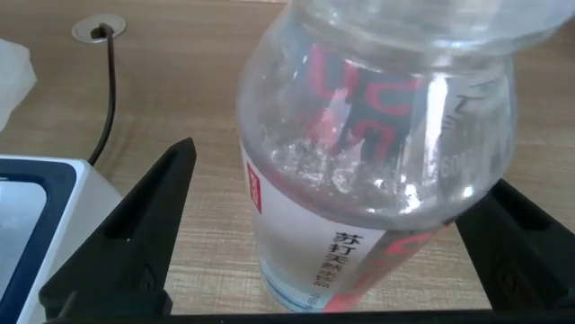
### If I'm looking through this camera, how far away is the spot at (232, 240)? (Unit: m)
Estimated at 0.196 m.

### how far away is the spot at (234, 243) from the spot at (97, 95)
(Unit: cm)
That's roughly 19.3 cm.

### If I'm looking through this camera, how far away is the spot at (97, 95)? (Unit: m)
Roughly 0.266 m from the viewpoint.

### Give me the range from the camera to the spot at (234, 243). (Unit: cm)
Roughly 19.5 cm from the viewpoint.

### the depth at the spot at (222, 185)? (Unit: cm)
Estimated at 21.8 cm.

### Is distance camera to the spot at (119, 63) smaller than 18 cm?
no

